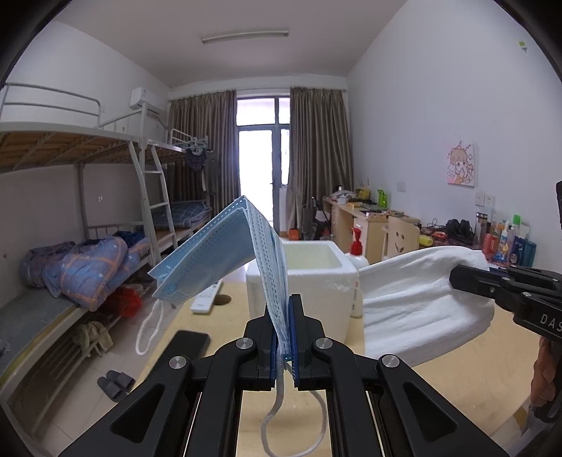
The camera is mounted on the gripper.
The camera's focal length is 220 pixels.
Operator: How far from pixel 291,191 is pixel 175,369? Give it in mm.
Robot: 3684 millimeters
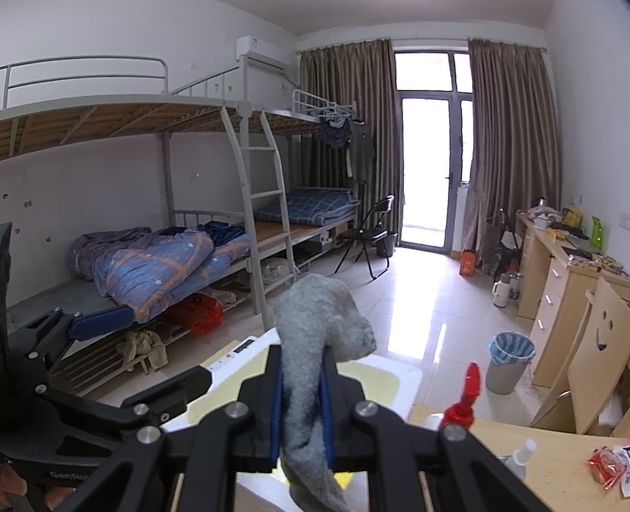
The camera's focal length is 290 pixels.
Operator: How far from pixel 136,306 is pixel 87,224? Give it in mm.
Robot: 1154 millimeters
